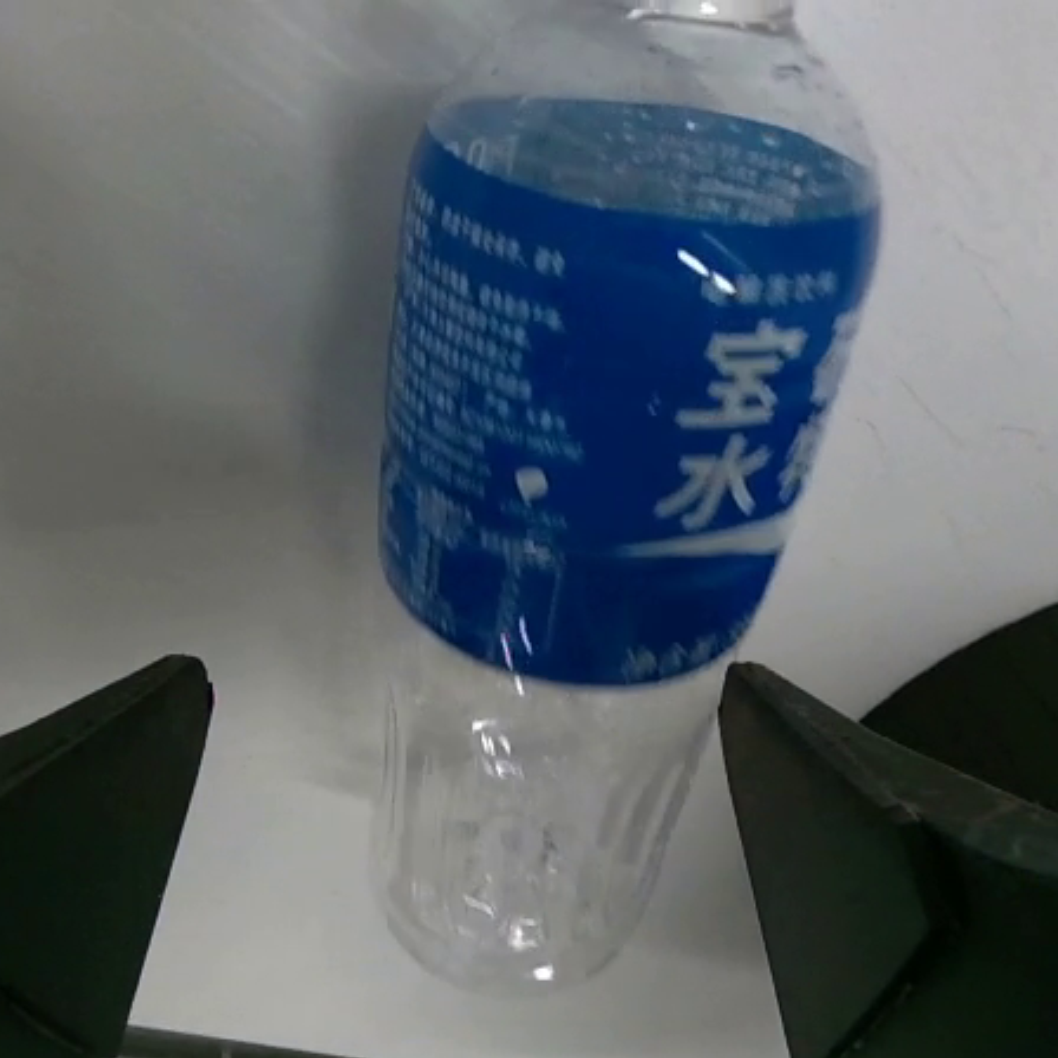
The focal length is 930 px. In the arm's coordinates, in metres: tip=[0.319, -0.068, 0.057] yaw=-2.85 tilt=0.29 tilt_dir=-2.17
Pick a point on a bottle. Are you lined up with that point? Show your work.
Bottle: pixel (608, 473)
Where the gripper would land: (414, 511)
Offset right in the picture ~ 0.020 m
Offset up in the picture ~ 0.042 m
Picture right, in the arm's axes = (cos(yaw), sin(yaw)) = (cos(-2.85), sin(-2.85)) = (-0.958, -0.287)
Picture up, in the arm's axes = (-sin(yaw), cos(yaw)) = (0.287, -0.958)
Move = offset right * picture right + offset up * picture up = 0.020 * (-0.958, -0.287) + 0.042 * (0.287, -0.958) = (-0.007, -0.046) m
New position = tip + move = (0.319, -0.068) + (-0.007, -0.046) = (0.312, -0.114) m
Distance to move = sqrt((-0.007)**2 + (-0.046)**2) = 0.047 m
Lined up (within 0.02 m)? 0.047 >= 0.02, so no
